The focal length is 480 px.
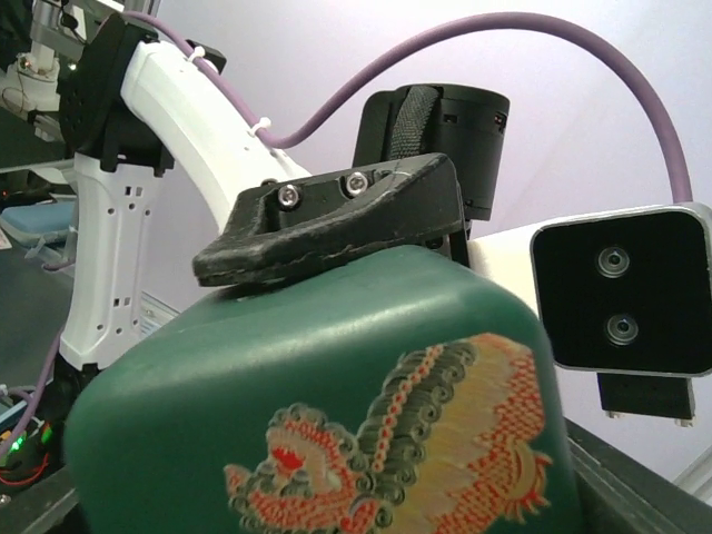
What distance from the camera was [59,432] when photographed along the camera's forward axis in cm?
45.9

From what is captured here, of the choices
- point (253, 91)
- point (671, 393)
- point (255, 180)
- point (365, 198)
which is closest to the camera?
point (365, 198)

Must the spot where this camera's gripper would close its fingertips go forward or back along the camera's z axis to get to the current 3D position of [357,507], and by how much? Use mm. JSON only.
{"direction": "back", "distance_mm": 44}

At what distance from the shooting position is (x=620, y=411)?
0.448ft

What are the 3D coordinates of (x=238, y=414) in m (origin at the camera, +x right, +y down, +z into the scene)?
(-0.013, 0.016, 0.051)

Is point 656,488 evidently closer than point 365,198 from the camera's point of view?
Yes

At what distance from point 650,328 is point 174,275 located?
0.762 metres

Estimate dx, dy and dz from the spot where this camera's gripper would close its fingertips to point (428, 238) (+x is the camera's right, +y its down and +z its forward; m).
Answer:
(0.019, -0.042, 0.023)

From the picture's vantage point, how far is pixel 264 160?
11.99 inches

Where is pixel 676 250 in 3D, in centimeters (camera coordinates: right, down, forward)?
(7.9, -0.4, 12.0)

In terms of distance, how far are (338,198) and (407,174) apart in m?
0.023

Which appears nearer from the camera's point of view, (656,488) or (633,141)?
(656,488)

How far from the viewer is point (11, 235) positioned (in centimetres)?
74.5

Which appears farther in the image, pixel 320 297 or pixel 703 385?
pixel 703 385

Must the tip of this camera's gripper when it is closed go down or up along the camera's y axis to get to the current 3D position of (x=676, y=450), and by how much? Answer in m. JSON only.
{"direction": "down", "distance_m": 0.233}

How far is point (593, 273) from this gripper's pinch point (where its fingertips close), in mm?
83

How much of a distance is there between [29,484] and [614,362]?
54.0cm

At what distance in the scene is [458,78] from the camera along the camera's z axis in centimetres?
60.4

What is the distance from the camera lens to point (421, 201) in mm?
115

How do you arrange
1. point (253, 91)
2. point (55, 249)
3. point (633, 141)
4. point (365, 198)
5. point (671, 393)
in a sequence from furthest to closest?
point (55, 249)
point (253, 91)
point (633, 141)
point (671, 393)
point (365, 198)

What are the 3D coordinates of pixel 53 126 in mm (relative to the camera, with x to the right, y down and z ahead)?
(-764, -355, 1177)

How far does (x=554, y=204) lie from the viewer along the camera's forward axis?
62.9 cm

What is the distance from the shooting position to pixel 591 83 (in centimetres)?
57.7

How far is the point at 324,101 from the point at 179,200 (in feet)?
0.909

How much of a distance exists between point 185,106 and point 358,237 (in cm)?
28.7

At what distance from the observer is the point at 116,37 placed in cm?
34.5

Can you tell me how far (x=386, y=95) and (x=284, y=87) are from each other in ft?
1.495
